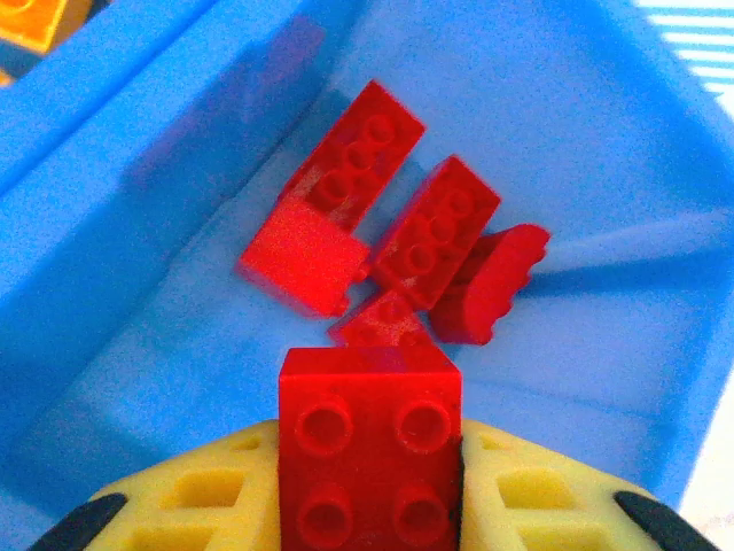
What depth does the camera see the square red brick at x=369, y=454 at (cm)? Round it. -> 7 cm
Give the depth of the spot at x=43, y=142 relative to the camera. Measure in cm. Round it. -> 7 cm
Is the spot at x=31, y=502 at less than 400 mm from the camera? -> yes
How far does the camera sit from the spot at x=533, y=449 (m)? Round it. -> 0.08 m
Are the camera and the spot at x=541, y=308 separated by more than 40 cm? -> no
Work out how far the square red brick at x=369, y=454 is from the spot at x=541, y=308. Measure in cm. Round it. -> 14 cm
